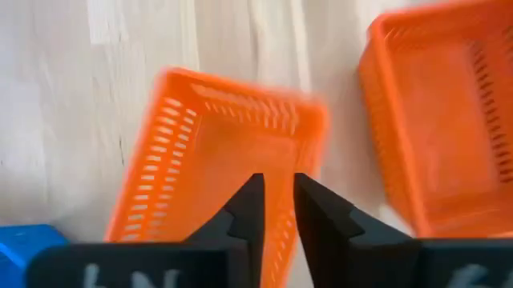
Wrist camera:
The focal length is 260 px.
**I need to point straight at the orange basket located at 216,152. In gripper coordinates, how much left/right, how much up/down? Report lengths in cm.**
Left by 4.4 centimetres / down by 3.2 centimetres

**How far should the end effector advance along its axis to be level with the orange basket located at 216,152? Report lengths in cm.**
11.6 centimetres

